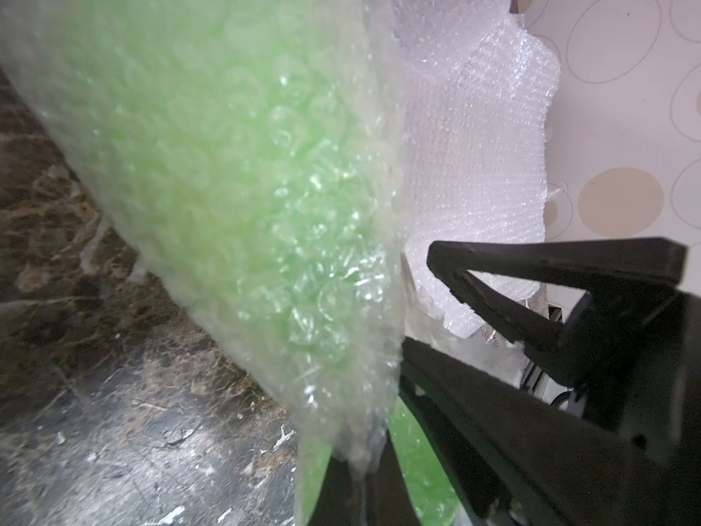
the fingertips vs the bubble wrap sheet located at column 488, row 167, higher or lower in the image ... lower
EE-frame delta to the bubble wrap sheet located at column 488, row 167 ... 15 centimeters right, 2 centimeters up and 30 centimeters forward
